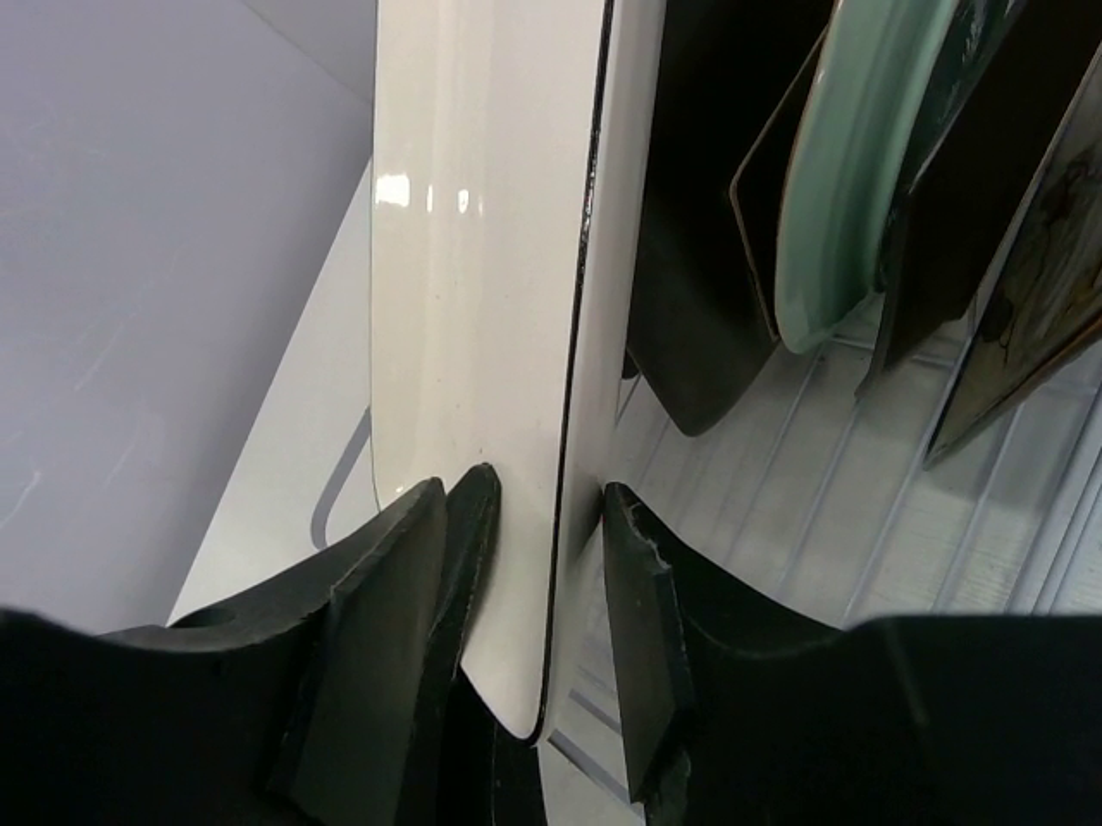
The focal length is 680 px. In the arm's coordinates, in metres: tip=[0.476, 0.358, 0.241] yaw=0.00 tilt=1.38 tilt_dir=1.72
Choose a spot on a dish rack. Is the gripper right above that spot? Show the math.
Dish rack: at (810, 494)
Spot straight below the gripper: (565, 516)
Gap right in the picture ≈ 0.007 m
Gap up in the picture ≈ 0.059 m
Picture right, in the arm's axes = (cos(yaw), sin(yaw)) = (cos(0.00), sin(0.00)) = (1.000, 0.000)
Picture up, in the arm's axes = (-sin(yaw), cos(yaw)) = (0.000, 1.000)
Move = gap right × picture right + gap up × picture up = 0.007 × (1.000, 0.000) + 0.059 × (0.000, 1.000) = (0.007, 0.059) m
Target = tip + move = (0.476, 0.358) + (0.007, 0.059) = (0.483, 0.417) m
Distance to move = √(0.007² + 0.059²) = 0.059 m
Lined up (within 0.02 m)? 0.059 ≥ 0.02, so no
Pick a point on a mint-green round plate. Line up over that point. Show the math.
Mint-green round plate: at (882, 43)
Spot straight below the gripper: (565, 516)
Gap right in the picture ≈ 0.090 m
Gap up in the picture ≈ 0.121 m
Picture right, in the arm's axes = (cos(yaw), sin(yaw)) = (cos(0.00), sin(0.00)) = (1.000, 0.000)
Picture up, in the arm's axes = (-sin(yaw), cos(yaw)) = (0.000, 1.000)
Move = gap right × picture right + gap up × picture up = 0.090 × (1.000, 0.000) + 0.121 × (0.000, 1.000) = (0.090, 0.121) m
Target = tip + move = (0.476, 0.358) + (0.090, 0.121) = (0.566, 0.479) m
Distance to move = √(0.090² + 0.121²) = 0.151 m
Lined up before moving (within 0.02 m)? 0.151 ≥ 0.02, so no
